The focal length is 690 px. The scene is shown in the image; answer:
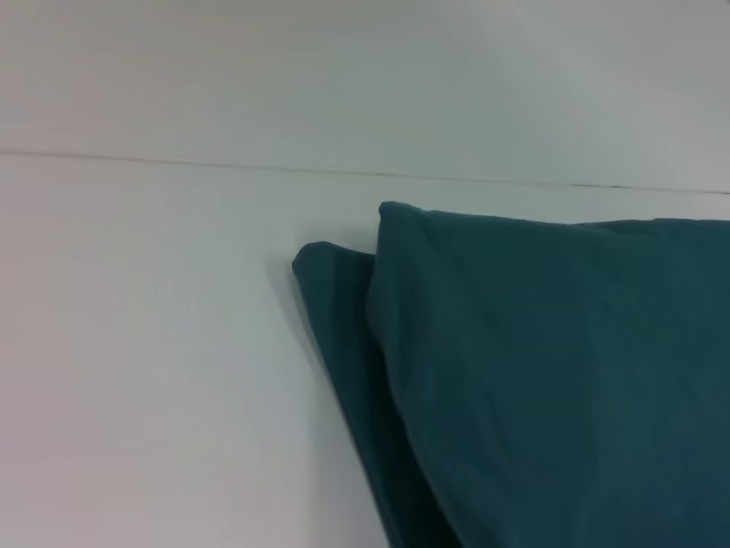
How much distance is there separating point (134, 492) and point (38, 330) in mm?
76

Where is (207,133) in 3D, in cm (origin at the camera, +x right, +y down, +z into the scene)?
(-8.4, -8.1, 38.8)

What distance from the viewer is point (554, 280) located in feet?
1.17

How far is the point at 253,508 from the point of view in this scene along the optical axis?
0.23m

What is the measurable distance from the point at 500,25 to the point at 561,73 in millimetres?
95

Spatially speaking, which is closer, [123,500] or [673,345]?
[123,500]

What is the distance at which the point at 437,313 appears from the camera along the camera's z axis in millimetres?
305

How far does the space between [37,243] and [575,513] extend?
0.23 meters

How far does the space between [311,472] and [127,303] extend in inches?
3.98

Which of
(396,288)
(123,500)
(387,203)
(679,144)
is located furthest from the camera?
(679,144)

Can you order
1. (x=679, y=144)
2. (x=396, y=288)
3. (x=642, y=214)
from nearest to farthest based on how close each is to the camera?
(x=396, y=288), (x=642, y=214), (x=679, y=144)

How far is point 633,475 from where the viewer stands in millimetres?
273

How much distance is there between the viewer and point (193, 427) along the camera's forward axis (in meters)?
0.24

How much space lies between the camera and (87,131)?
0.36 meters

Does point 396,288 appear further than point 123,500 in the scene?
Yes

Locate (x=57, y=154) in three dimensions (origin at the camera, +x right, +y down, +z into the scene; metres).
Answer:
(-0.144, -0.060, 0.337)

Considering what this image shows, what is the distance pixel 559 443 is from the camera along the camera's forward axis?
0.27 meters

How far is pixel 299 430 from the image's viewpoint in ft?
0.84

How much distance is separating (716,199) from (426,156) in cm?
22.7

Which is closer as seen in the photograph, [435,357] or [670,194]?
[435,357]

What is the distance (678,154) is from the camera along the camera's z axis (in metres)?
0.55

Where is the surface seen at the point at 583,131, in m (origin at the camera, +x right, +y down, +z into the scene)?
(0.173, -0.112, 0.534)

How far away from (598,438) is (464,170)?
0.673 ft
